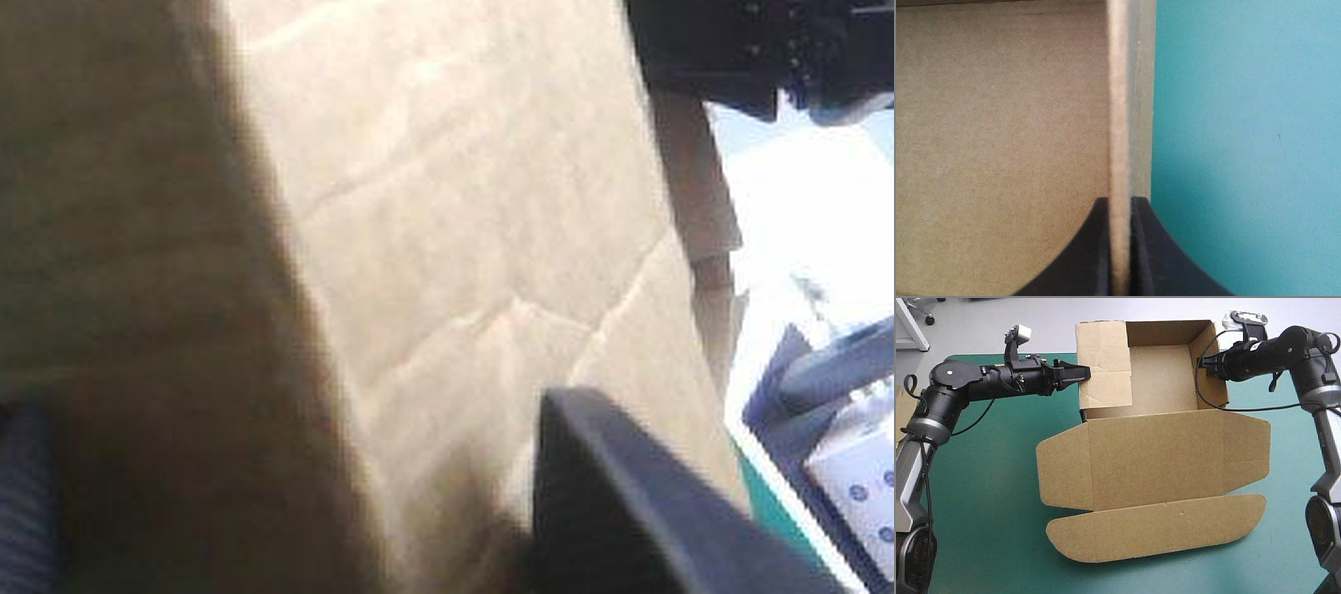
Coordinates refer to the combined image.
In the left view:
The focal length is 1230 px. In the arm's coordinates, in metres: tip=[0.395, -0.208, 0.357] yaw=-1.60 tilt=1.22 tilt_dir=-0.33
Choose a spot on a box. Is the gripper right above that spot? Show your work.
Box: at (245, 123)
Where the gripper would land: (297, 482)
Gap right in the picture ≈ -0.027 m
Gap up in the picture ≈ 0.011 m
Picture right, in the arm's axes = (cos(yaw), sin(yaw)) = (cos(-1.60), sin(-1.60)) = (-0.029, -1.000)
Picture up, in the arm's axes = (-sin(yaw), cos(yaw)) = (1.000, -0.029)
Move = gap right * picture right + gap up * picture up = -0.027 * (-0.029, -1.000) + 0.011 * (1.000, -0.029) = (0.012, 0.027) m
Goal = tip + move = (0.395, -0.208) + (0.012, 0.027) = (0.407, -0.181) m
Length of the move = sqrt(0.012^2 + 0.027^2) = 0.030 m
Lined up (within 0.02 m)? 0.030 >= 0.02, so no
